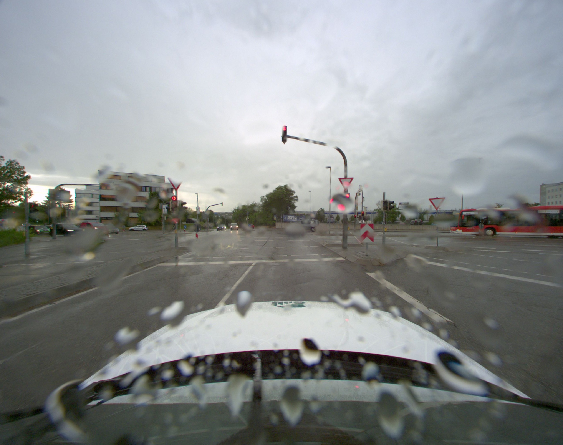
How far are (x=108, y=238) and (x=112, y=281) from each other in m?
23.1

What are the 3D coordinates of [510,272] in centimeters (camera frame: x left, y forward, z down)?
(-716, 670, 161)

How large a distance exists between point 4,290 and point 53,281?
74cm

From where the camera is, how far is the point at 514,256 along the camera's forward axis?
33.1 feet

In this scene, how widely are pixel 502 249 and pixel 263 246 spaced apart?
14407 millimetres

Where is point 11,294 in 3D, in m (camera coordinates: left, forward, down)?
(5.48, 4.22, 1.44)

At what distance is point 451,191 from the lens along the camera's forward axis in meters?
12.1

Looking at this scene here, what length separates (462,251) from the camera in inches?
452

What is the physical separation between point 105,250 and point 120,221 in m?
55.6

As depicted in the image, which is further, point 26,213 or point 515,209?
point 515,209

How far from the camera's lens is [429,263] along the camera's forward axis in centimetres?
775

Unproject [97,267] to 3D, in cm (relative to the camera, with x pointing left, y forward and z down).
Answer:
(611, 686, 147)

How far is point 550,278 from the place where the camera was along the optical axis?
6.01 m

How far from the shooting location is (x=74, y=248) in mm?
13086

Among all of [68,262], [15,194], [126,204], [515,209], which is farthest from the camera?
[126,204]

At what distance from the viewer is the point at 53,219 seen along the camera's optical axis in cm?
2200

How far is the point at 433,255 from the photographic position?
960cm

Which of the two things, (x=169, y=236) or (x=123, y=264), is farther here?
(x=169, y=236)

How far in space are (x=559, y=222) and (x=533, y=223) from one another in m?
1.88

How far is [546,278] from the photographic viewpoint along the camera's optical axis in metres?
6.07

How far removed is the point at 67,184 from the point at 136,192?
152 ft

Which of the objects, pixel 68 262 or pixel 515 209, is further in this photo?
pixel 515 209

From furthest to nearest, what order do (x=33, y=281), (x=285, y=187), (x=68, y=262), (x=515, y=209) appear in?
1. (x=285, y=187)
2. (x=515, y=209)
3. (x=68, y=262)
4. (x=33, y=281)
